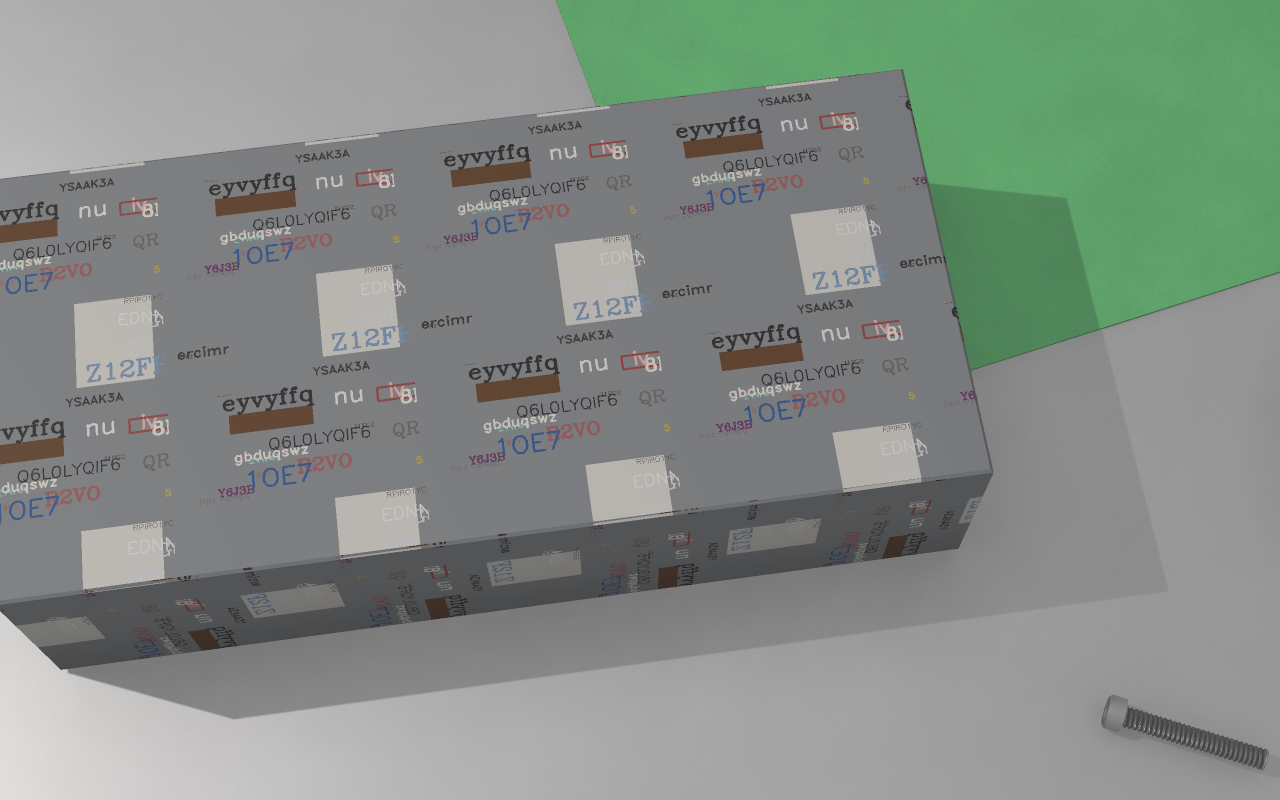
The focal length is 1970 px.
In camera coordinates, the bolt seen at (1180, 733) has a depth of 52.3cm.
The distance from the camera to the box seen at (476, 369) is 50.4cm.
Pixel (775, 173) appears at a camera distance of 52.6cm.
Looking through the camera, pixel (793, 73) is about 61.0cm away.
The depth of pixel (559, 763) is 52.7cm.
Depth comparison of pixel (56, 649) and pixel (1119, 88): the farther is pixel (1119, 88).
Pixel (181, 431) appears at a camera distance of 49.7cm.
